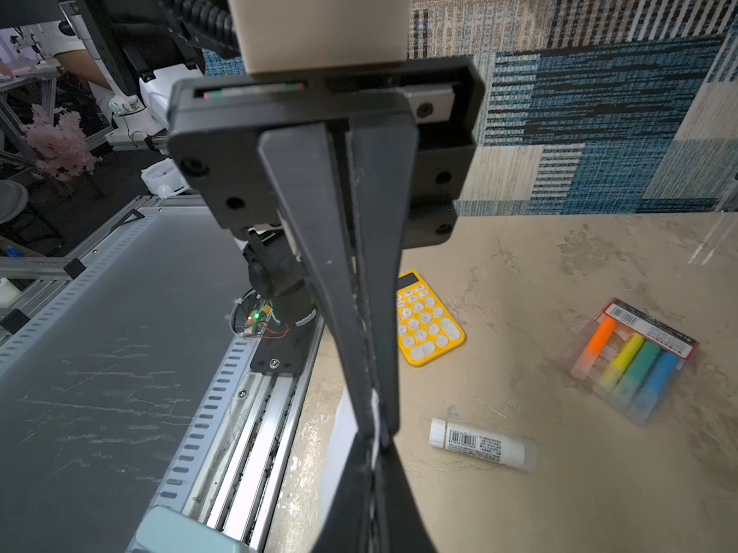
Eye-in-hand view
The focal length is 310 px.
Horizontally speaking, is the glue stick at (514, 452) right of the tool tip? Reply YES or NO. YES.
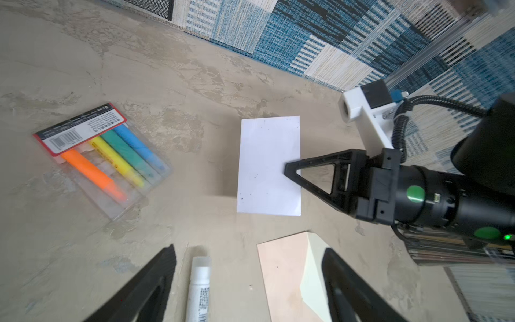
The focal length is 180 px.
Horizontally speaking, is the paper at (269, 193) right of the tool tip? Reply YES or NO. YES.
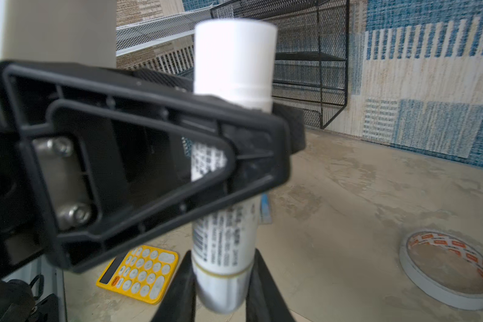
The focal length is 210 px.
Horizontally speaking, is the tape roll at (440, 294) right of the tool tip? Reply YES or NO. YES.
